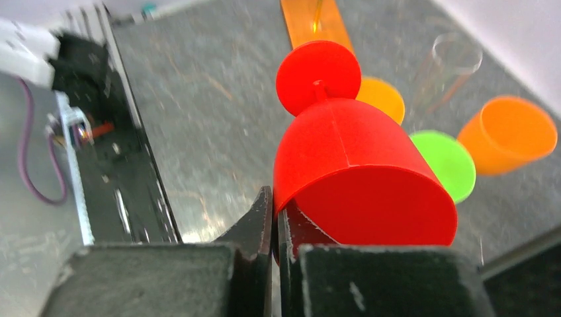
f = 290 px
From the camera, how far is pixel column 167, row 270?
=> 3.2 centimeters
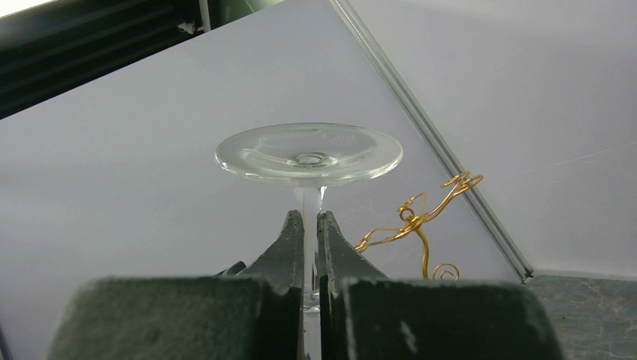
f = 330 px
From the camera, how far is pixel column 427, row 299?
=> 3.3 centimeters
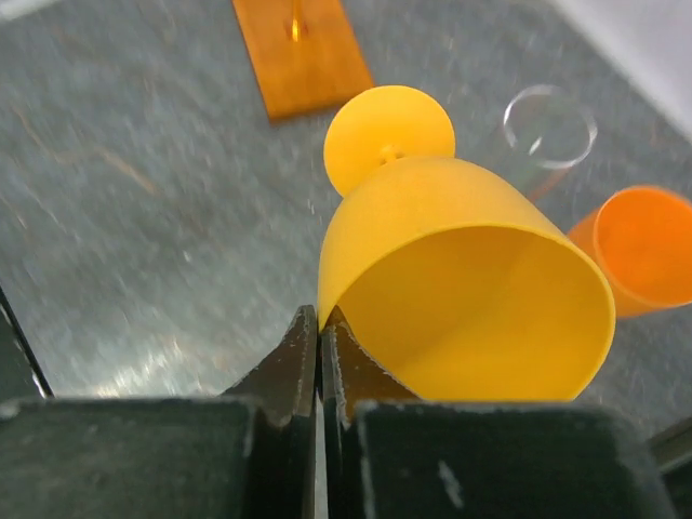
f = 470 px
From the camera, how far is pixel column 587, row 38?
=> 58.1 centimeters
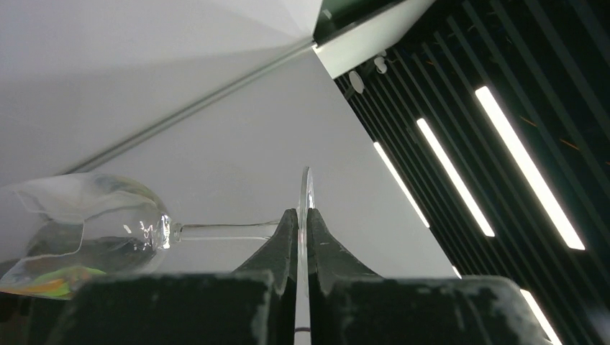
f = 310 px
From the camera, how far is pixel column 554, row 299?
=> 225.3 centimeters
